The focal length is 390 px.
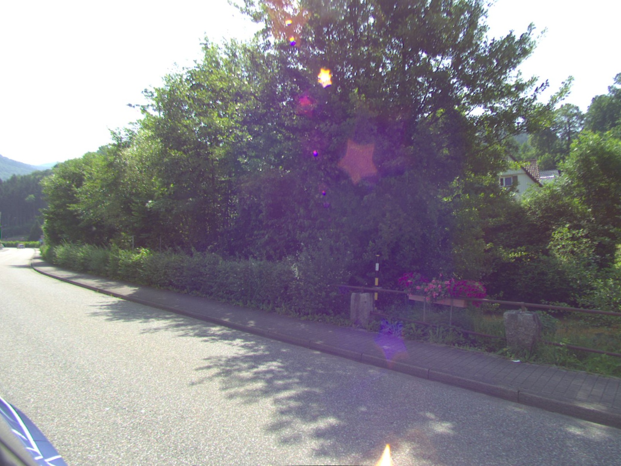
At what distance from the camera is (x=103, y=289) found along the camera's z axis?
13.1 metres

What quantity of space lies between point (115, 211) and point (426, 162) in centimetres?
1780

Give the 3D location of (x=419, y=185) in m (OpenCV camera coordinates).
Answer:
(2.50, -1.06, 8.72)

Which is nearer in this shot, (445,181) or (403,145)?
(403,145)

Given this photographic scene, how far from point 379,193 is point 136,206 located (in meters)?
14.3

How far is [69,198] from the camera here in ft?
112

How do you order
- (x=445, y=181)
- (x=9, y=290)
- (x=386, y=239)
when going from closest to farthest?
(x=386, y=239)
(x=445, y=181)
(x=9, y=290)

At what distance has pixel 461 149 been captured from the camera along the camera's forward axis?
31.7 feet

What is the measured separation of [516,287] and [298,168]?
12.6 m

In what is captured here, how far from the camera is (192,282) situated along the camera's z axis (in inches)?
436

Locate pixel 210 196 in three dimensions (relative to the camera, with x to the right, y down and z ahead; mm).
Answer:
(-3386, -1212, 13396)

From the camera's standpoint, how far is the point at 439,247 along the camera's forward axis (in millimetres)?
8803

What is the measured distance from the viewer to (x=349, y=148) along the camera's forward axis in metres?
8.80

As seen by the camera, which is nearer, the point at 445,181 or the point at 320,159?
the point at 320,159

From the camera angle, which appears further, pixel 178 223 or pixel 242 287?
pixel 178 223

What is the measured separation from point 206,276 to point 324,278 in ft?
13.4

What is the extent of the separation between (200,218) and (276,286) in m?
8.34

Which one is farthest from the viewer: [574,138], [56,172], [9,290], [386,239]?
[56,172]

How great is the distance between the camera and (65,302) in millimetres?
10687

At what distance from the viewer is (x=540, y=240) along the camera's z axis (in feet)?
60.0

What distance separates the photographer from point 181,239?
19672mm

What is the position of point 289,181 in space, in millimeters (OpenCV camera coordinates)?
(-583, -1398, 10947)

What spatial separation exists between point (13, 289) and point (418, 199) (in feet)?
45.4
